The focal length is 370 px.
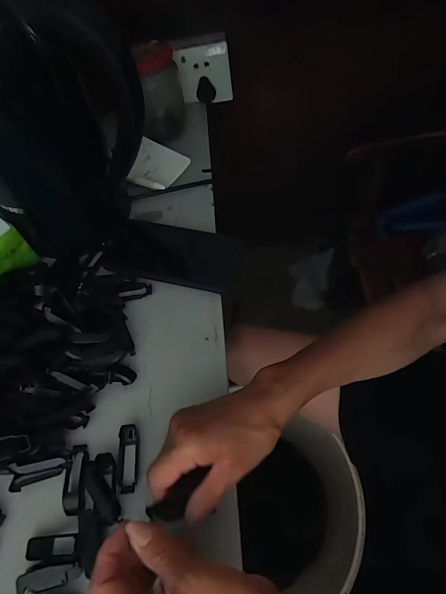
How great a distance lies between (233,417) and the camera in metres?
0.284

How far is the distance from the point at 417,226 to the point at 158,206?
0.513 m

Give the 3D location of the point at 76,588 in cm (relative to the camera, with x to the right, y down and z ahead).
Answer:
(-11.4, 22.6, 29.0)

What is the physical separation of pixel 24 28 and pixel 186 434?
1.090ft

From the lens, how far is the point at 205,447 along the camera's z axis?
0.882 feet

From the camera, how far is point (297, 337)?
50.6 cm

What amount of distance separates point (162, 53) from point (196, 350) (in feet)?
1.287

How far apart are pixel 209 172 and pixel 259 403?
349 millimetres

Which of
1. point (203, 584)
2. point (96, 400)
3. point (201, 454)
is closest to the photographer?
point (203, 584)

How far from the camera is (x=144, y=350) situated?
39.0 cm

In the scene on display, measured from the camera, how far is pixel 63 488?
12.88 inches

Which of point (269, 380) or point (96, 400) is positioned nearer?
point (269, 380)

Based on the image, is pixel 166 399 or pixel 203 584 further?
pixel 166 399

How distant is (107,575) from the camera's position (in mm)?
243

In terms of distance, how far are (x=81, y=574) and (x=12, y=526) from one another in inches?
3.13

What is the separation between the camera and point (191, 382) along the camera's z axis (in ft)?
1.228

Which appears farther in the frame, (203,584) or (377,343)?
(377,343)

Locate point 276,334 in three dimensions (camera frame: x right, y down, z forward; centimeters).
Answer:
(7.2, 5.1, 50.7)

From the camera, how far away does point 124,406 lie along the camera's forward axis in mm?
362

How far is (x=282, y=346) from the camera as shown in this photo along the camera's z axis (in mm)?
499

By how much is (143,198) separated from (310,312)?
0.621 m

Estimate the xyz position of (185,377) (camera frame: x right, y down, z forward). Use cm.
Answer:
(-3.7, 8.1, 37.8)

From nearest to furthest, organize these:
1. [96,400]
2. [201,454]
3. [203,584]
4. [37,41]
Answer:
[203,584] < [201,454] < [37,41] < [96,400]
